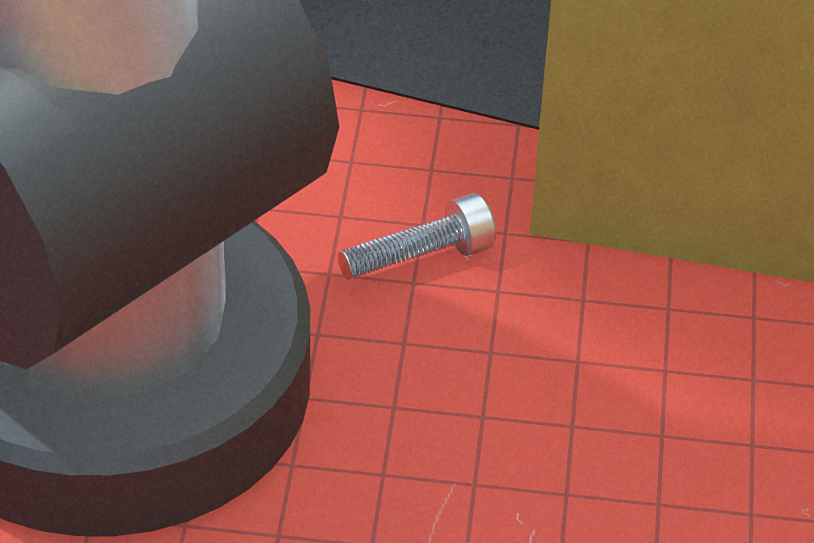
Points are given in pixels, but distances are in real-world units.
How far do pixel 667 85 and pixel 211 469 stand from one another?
0.185 meters

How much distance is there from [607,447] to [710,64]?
0.396 feet

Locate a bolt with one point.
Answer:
(454, 229)

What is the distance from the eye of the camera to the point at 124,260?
0.632 meters

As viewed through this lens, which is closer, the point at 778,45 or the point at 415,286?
the point at 778,45

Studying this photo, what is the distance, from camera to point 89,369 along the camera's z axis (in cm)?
68.6

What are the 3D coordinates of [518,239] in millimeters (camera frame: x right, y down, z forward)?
(37, -11, 799)

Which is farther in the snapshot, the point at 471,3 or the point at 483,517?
the point at 471,3

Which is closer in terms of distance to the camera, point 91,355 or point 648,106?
point 91,355

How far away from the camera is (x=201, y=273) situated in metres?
0.686

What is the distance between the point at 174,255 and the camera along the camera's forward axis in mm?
652

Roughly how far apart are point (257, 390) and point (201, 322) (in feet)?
0.083

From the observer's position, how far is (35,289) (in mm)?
627

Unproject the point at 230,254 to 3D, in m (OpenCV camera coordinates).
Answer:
(-0.054, -0.005, 0.739)

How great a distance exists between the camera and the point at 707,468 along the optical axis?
28.73 inches

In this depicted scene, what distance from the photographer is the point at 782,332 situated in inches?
30.39

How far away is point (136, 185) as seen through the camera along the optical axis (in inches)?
24.64
